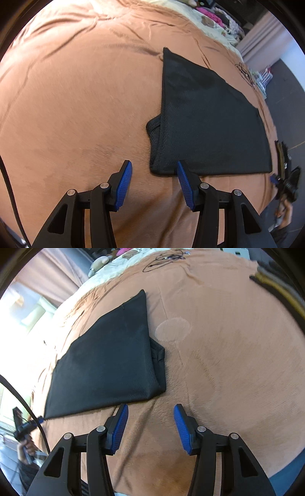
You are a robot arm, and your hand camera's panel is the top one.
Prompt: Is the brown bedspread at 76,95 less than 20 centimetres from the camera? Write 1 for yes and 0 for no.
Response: 1

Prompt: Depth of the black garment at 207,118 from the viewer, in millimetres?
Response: 190 millimetres

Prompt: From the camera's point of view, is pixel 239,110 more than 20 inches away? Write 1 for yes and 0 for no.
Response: 0

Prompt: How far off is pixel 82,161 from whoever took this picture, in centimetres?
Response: 9.9 centimetres

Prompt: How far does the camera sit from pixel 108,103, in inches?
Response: 5.3 inches

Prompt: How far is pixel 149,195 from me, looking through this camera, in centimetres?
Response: 10.9 centimetres

